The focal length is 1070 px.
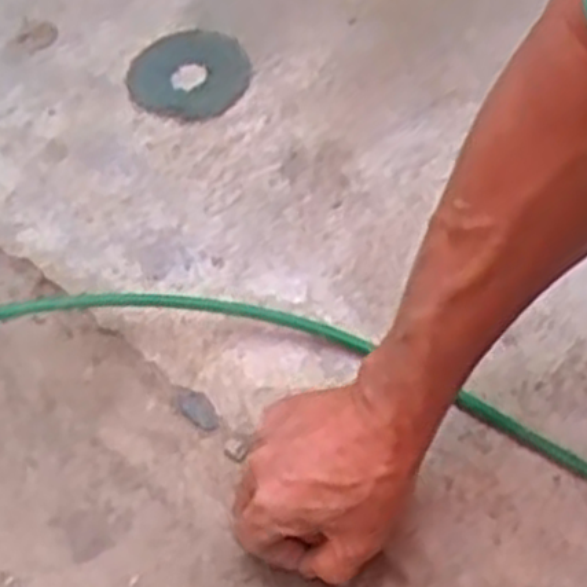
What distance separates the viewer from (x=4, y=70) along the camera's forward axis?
885mm

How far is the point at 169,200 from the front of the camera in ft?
2.618

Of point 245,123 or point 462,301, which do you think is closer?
point 462,301

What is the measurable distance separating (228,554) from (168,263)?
21.9 centimetres

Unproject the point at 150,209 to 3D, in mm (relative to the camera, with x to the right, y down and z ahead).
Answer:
(-106, -61, 796)

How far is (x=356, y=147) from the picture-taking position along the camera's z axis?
2.651ft

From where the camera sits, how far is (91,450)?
0.694 meters

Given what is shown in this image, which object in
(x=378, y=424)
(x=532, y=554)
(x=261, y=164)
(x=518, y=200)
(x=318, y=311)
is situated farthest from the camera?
(x=261, y=164)

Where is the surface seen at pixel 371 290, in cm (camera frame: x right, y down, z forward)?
(5.2, -0.1, 72.8)

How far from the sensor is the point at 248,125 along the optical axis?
83.5cm

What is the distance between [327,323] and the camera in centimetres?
71.6

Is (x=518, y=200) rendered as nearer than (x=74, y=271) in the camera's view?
Yes

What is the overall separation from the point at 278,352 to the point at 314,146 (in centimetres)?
18.2

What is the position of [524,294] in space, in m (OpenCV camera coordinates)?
(0.117, 0.001, 0.549)

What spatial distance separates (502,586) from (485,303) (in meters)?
0.193

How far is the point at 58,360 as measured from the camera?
2.410 feet

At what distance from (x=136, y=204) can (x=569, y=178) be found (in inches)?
15.56

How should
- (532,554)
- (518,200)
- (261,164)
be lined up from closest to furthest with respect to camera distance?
1. (518,200)
2. (532,554)
3. (261,164)

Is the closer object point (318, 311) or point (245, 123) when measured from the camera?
point (318, 311)

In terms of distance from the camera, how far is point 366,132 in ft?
2.688

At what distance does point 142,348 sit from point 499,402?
0.812 ft

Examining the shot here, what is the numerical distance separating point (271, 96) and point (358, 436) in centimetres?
35.8

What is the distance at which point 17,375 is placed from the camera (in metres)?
0.722
